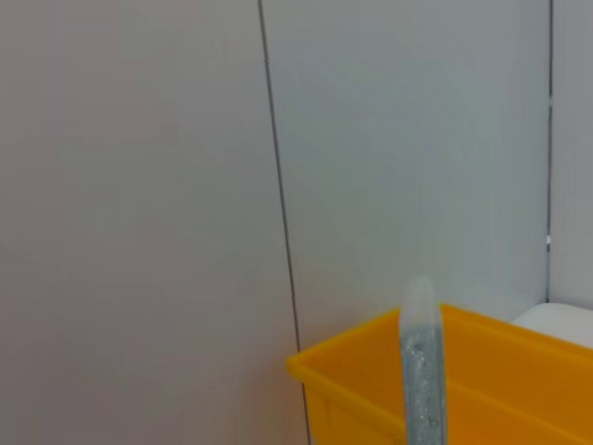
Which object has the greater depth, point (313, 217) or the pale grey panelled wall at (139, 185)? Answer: point (313, 217)
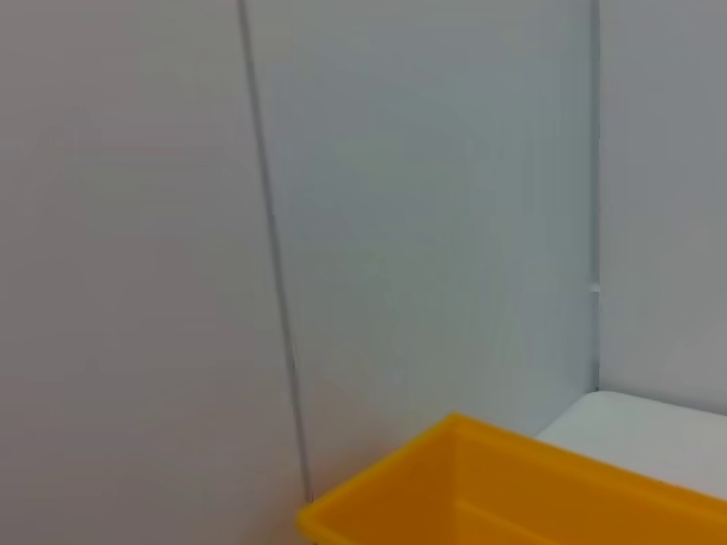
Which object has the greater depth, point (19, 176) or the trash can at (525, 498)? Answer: the trash can at (525, 498)
